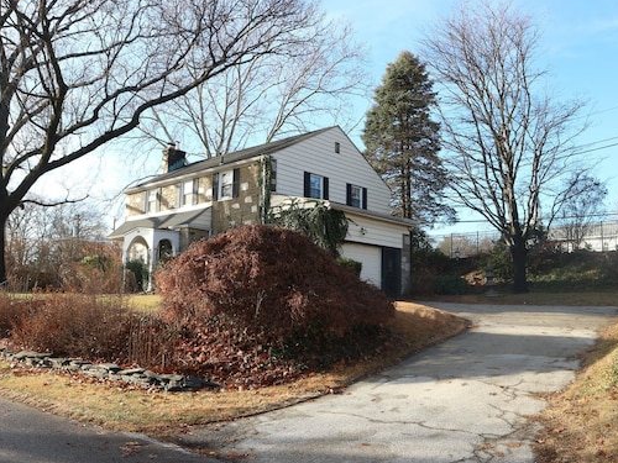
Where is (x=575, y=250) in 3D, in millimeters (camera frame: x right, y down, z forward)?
(13585, 949, 27630)

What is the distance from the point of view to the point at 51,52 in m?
16.8

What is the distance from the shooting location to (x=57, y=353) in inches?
390

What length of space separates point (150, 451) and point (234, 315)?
14.2 ft

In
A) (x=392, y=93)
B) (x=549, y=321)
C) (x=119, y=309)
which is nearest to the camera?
(x=119, y=309)

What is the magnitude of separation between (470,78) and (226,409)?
2222cm

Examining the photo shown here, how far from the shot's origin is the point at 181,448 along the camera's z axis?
5.21 m

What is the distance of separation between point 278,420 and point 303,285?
3.34 metres

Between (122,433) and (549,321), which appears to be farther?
(549,321)

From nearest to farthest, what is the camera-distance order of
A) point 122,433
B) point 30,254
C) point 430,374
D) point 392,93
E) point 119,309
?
point 122,433 → point 430,374 → point 119,309 → point 30,254 → point 392,93

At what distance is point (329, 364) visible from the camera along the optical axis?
29.6ft

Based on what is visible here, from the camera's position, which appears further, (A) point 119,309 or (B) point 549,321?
(B) point 549,321

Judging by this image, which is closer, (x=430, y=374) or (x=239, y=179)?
(x=430, y=374)

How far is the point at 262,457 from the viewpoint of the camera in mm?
5039

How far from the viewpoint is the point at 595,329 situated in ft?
42.3

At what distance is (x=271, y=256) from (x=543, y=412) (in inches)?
198

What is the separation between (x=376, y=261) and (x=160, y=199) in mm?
12564

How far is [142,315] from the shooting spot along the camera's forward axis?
10404mm

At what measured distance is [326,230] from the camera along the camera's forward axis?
60.1ft

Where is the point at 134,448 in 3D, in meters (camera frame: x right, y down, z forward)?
(-1.71, 2.12, 5.10)

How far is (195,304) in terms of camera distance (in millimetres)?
9373

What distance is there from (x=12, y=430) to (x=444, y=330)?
362 inches

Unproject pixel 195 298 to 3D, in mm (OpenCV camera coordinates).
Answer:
(-2009, 1185, 9311)
